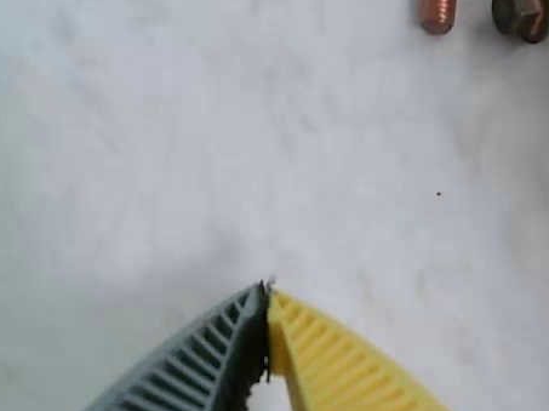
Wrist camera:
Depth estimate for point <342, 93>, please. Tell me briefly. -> That's 15.8 centimeters.
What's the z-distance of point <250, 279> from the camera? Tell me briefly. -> About 14.9 centimeters.
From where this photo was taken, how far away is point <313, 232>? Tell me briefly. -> About 15.0 centimeters.
